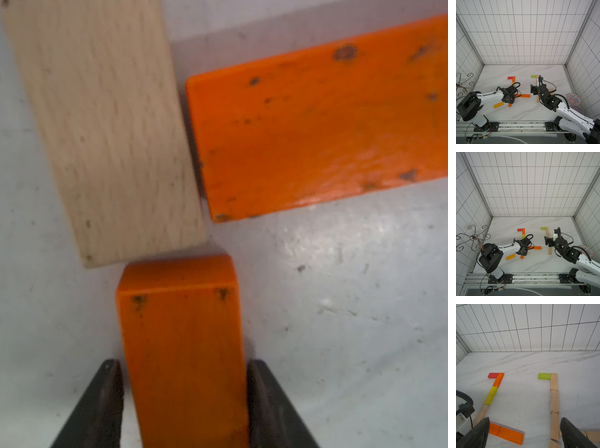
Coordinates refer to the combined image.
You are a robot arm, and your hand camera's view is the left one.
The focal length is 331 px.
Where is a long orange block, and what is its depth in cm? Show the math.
Position in the image: (412, 105)
Edges: (403, 25), (438, 178)
Size in pixels = sqrt((438 - 403)^2 + (178 - 25)^2) = 157 px
Real size: about 2.9 cm
Depth = focal length * real size / size in pixels = 331 * 2.9 / 157 = 6.1 cm
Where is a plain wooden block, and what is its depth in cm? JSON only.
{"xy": [96, 86], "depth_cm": 6.2}
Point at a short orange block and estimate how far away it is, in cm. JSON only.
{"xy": [181, 315], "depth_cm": 7.6}
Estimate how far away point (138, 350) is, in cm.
7.9
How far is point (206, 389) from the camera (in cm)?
8.1
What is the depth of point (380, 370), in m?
0.095
